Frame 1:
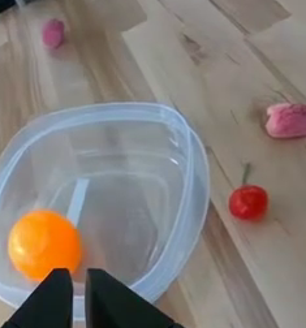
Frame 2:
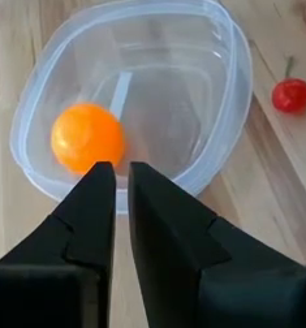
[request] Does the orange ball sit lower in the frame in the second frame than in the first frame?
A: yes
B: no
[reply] B
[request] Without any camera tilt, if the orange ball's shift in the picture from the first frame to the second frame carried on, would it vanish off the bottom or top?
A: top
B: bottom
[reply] A
